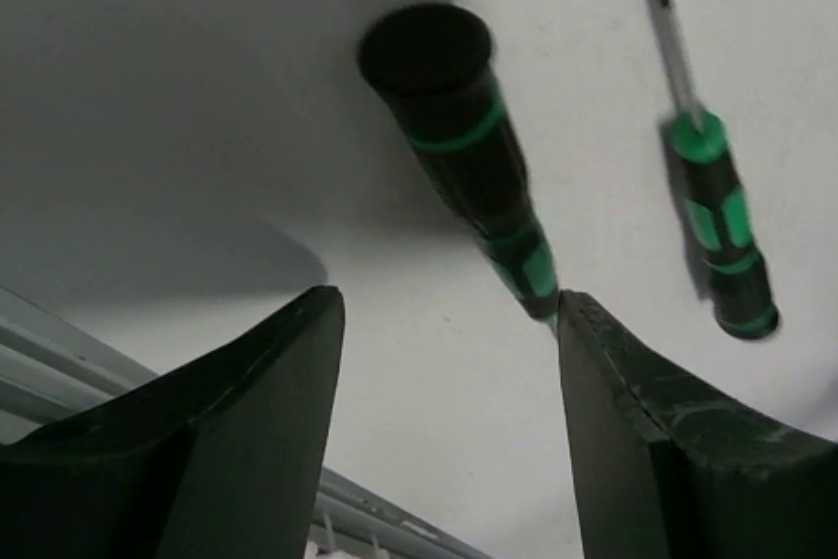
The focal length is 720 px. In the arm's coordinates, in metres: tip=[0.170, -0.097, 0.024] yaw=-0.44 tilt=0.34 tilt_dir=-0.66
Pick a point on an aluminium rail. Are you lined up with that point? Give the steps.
Aluminium rail: pixel (66, 329)
Where the gripper would land: (428, 257)
Gap right in the picture ≈ -0.073 m
Gap up in the picture ≈ 0.005 m (measured in the arm's xy plane; from this camera angle, the point appears below the landing spot)
Picture right, in the arm's axes = (cos(yaw), sin(yaw)) = (cos(-0.44), sin(-0.44)) = (0.905, -0.426)
Picture up, in the arm's axes = (-sin(yaw), cos(yaw)) = (0.426, 0.905)
Move = gap right × picture right + gap up × picture up = -0.073 × (0.905, -0.426) + 0.005 × (0.426, 0.905) = (-0.064, 0.036) m
New position = tip + move = (0.170, -0.097) + (-0.064, 0.036) = (0.106, -0.061) m
Distance to move = √((-0.064)² + 0.036²) = 0.073 m
Lined up (within 0.02 m)? 0.073 ≥ 0.02, so no
